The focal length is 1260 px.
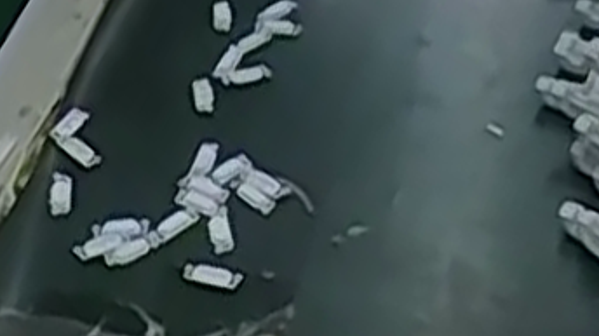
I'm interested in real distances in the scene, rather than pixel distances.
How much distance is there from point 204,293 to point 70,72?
0.16 m

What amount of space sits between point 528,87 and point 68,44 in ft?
0.74

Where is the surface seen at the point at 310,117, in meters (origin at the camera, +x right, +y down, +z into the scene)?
(0.005, -0.024, 0.590)

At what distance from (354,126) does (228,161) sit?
0.06 meters

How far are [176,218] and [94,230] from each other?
3.5 centimetres

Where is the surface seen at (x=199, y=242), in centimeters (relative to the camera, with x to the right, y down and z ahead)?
(-4.2, 3.1, 52.8)

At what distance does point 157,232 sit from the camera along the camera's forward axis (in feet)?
1.74

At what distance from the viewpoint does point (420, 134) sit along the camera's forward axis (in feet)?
1.91

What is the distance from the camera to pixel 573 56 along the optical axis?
0.60 m

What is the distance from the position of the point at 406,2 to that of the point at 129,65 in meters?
0.15

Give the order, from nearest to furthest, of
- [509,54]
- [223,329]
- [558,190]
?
[223,329]
[558,190]
[509,54]

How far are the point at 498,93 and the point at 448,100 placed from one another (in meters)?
0.02

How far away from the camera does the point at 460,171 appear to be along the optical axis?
56.7 centimetres

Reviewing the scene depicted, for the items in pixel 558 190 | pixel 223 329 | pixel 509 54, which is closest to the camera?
pixel 223 329

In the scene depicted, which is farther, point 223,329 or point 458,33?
point 458,33

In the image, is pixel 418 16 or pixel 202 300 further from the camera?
pixel 418 16

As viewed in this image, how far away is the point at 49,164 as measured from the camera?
0.56m

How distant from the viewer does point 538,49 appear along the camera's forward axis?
2.008 ft

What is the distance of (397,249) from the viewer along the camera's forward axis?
529mm

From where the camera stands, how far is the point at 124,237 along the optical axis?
52.9 cm

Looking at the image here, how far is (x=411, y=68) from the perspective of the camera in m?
0.61

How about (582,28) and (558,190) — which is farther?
(582,28)

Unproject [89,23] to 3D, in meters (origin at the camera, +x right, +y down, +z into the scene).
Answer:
(-0.107, -0.074, 0.637)
